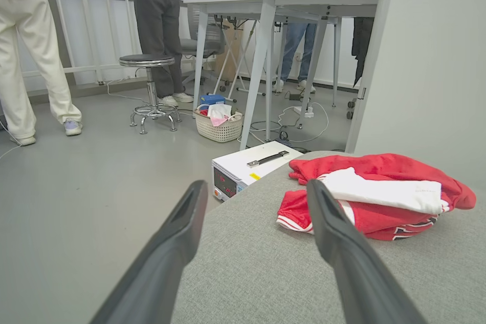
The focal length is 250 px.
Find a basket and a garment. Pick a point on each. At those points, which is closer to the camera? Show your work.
Basket: at (227, 131), depth ~ 149.4 cm
Garment: at (166, 38), depth ~ 203.6 cm
Comparison: 149.4 < 203.6
Closer to the camera: basket
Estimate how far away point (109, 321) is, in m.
0.054
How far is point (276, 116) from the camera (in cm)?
205.0
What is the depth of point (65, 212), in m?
0.971
